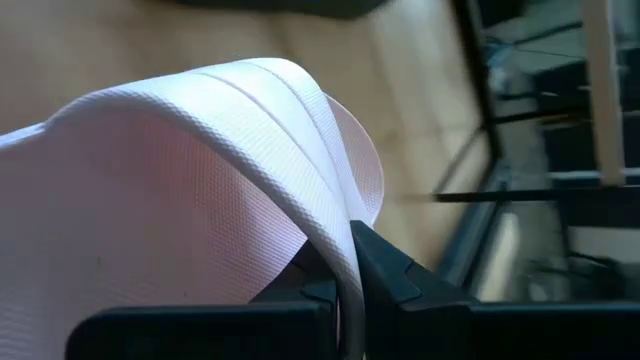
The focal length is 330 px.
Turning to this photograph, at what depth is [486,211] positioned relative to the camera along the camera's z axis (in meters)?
0.418

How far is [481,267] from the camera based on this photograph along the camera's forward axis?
38.0 centimetres

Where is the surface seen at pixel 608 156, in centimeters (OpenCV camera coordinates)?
(21.2, -1.7, 23.5)

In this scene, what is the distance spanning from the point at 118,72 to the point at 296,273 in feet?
0.379

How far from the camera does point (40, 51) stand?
0.112 meters

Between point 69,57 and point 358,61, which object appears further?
point 358,61

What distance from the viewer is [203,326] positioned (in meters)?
0.034

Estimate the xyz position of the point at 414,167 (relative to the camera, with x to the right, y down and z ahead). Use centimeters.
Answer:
(9.1, -1.2, 30.9)

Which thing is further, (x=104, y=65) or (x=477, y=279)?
(x=477, y=279)

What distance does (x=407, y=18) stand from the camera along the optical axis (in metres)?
0.317

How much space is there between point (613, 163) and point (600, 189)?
0.083 ft

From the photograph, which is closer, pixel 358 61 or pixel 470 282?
pixel 358 61

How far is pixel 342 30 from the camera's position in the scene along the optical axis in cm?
24.1

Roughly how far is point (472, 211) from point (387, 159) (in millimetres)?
190

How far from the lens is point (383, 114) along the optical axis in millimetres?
275

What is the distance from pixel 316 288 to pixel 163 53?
131 millimetres

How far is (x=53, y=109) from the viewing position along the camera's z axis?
11.4 centimetres

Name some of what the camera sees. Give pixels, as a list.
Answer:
- pale pink ribbed strap [200,171]
